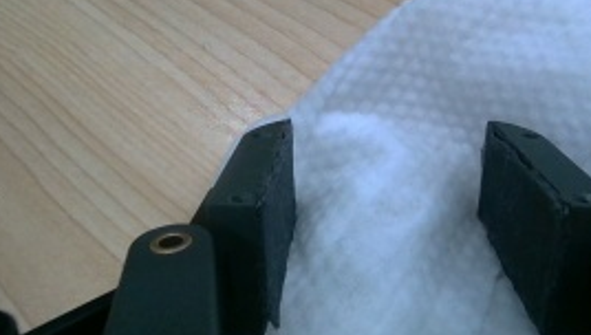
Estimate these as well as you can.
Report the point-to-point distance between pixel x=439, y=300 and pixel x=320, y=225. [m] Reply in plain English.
The distance separating pixel x=439, y=300 and pixel x=320, y=225 is roughly 0.025 meters.
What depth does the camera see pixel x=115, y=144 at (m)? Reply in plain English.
Looking through the camera, pixel x=115, y=144 is about 0.128 meters away.
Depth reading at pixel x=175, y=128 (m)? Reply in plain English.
The distance from the camera to pixel x=175, y=128 is 0.128 meters.
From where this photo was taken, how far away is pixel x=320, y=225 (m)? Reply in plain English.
In this image, the depth of pixel x=320, y=225 is roughly 0.092 meters.
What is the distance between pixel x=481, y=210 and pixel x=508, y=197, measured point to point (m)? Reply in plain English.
From pixel x=481, y=210 to pixel x=508, y=197 it is 0.011 meters.
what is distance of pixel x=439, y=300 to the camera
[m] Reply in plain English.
The distance between the lens and pixel x=439, y=300 is 0.084 meters.
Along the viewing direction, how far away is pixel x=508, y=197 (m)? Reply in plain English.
From the lens, pixel x=508, y=197 is about 0.080 meters away.
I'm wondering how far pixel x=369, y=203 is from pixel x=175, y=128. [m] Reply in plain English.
As the crow flies, pixel x=175, y=128 to pixel x=369, y=203 is 0.060 meters.
